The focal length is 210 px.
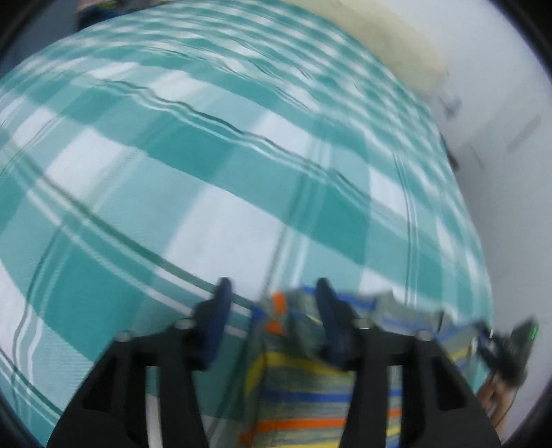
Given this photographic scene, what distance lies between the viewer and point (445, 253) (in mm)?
291

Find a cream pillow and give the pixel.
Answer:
[386, 41]

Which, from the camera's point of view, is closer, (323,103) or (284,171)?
(284,171)

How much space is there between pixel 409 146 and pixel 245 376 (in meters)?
0.660

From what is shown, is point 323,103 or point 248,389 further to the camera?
point 323,103

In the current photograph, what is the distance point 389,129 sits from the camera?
0.492 m

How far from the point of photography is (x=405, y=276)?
0.224 metres

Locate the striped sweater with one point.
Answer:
(304,393)

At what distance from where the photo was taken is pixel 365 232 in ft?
0.747

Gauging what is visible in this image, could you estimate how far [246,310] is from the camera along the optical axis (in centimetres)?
14.5

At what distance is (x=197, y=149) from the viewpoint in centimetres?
19.3

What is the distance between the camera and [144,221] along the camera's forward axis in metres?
0.143

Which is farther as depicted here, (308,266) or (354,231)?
(354,231)

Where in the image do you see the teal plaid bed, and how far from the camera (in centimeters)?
(214,193), 17.8 centimeters

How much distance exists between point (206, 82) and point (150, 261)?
0.908 feet

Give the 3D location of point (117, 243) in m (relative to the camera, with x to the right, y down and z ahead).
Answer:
(-0.116, 0.011, 0.128)

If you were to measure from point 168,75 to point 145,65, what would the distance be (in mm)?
73

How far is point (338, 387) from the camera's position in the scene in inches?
4.44

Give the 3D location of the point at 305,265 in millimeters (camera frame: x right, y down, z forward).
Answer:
(28, 32, 180)

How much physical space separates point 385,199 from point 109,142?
34.9 centimetres
